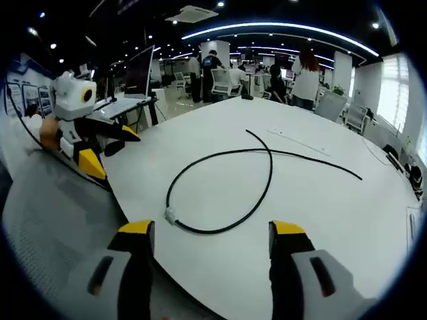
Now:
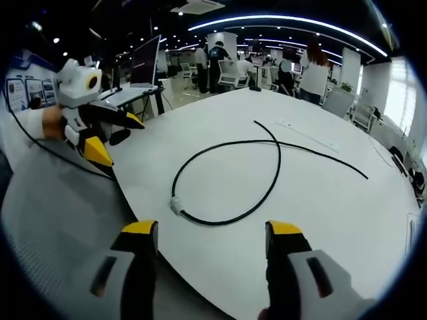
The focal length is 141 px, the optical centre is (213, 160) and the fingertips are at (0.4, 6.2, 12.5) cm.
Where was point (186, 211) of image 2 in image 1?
[180, 221]
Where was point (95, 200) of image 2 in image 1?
[91, 210]
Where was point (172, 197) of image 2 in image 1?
[166, 208]
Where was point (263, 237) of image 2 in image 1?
[264, 238]
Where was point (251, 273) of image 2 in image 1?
[247, 277]
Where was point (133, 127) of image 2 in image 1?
[129, 140]
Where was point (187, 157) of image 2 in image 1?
[181, 167]
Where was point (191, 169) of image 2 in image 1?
[185, 179]
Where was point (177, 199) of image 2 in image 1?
[171, 210]
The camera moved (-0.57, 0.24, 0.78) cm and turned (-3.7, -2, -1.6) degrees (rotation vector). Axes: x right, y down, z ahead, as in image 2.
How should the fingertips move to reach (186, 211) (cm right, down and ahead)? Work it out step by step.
Same point in image 1: (180, 221)
Lens distortion: small
With the camera's turn undone = (180, 221) rotated by (3.7, 2, 1.6) degrees = (184, 209)
Disparity in x = 184 - 186 = -2 px, too small to triangulate
Depth ≈ 24.9 cm
Right of the camera ≈ -5.1 cm
Down from the camera ≈ 9.5 cm
Offset = (right, down, depth) - fingertips = (-5.1, 9.5, 24.9) - (0.4, 6.2, 12.5) = (-5.5, 3.3, 12.4) cm
Between the fingers? no
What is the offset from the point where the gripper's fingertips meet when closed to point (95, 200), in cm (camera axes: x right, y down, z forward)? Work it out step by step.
Same point in image 1: (91, 210)
Lens distortion: too large to triangulate
Depth ≈ 20.0 cm
Right of the camera ≈ -23.7 cm
Down from the camera ≈ 8.0 cm
Offset = (right, down, depth) - fingertips = (-23.7, 8.0, 20.0) - (0.4, 6.2, 12.5) = (-24.1, 1.8, 7.5) cm
Between the fingers? no
